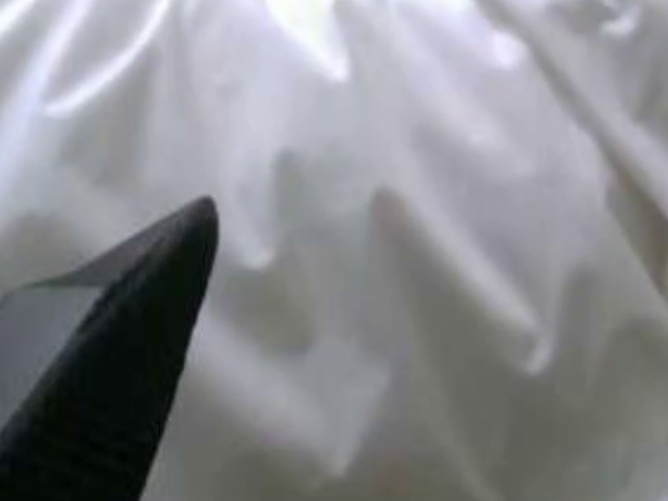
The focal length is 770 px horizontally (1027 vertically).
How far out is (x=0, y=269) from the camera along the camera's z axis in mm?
300

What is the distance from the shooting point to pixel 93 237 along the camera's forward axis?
1.002ft

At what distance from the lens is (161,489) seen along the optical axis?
1.037 ft

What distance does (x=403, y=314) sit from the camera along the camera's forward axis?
32.4 centimetres

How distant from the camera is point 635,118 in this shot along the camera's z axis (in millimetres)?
322

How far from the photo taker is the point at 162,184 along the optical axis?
31.5 centimetres

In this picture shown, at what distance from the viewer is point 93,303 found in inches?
3.86
